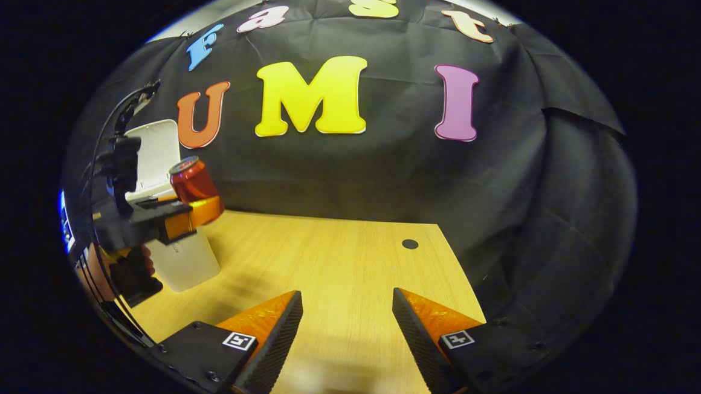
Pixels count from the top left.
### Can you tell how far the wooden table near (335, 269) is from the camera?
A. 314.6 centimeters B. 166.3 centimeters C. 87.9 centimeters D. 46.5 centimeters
D

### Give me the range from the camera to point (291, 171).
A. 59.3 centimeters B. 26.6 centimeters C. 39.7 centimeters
A

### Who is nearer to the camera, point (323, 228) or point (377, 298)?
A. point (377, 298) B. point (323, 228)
A

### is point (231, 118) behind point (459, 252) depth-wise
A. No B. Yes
A

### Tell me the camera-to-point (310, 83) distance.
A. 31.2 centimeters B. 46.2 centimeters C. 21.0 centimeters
B

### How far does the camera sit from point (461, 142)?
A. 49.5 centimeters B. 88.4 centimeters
A

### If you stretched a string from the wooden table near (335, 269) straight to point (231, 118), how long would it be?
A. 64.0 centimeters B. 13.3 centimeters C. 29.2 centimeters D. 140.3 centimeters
A

